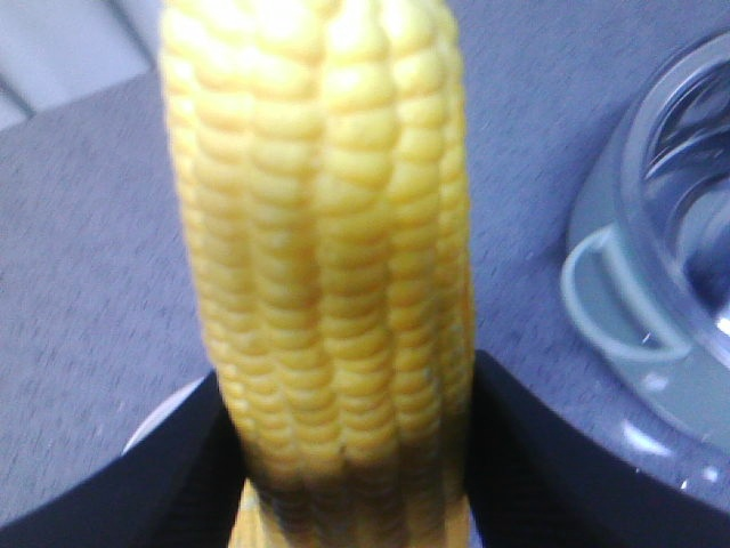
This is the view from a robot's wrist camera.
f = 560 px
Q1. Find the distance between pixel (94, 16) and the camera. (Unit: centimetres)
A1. around 48.4 centimetres

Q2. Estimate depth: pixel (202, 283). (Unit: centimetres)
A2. around 8.3 centimetres

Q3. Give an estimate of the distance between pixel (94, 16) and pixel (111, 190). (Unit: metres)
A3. around 0.149 metres

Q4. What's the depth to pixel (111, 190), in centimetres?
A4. around 48.5 centimetres

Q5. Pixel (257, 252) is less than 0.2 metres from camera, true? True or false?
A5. true

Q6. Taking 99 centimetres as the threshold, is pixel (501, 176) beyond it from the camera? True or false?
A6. false

